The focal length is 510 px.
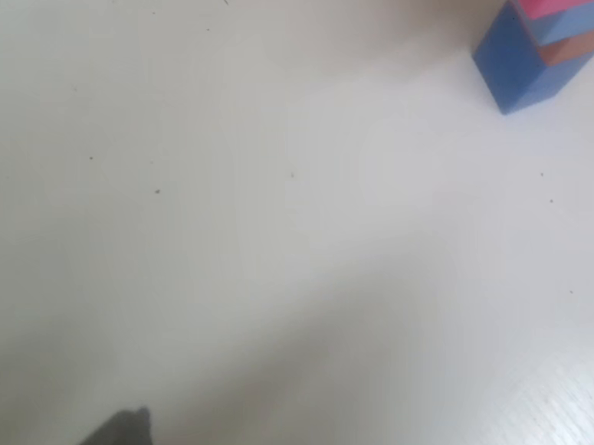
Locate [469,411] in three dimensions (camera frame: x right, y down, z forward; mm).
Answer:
(59, 60, 175)

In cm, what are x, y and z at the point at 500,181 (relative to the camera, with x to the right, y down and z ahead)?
(8.3, -1.5, 19.8)

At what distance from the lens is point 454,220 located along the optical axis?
0.192m

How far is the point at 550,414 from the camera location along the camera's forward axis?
17.6cm

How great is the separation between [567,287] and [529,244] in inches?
0.83

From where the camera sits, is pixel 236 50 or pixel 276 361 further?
pixel 236 50

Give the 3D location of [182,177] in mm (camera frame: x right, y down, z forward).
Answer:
(-38, -16, 191)

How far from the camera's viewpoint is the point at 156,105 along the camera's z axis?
0.198 meters

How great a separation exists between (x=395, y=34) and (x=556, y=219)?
101 mm

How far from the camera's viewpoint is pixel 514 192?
19.6cm

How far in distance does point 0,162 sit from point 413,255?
140 millimetres

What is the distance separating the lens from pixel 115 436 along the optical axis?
0.097 m

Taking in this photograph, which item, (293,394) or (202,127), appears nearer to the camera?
(293,394)

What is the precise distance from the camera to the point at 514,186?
197 millimetres

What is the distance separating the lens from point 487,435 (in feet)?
0.570

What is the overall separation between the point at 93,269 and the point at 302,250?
6.5cm

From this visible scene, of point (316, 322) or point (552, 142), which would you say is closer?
point (316, 322)

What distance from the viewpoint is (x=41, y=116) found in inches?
7.65

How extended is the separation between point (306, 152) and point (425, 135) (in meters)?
0.049

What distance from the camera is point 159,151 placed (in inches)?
7.62

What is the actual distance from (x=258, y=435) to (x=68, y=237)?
8.4 cm
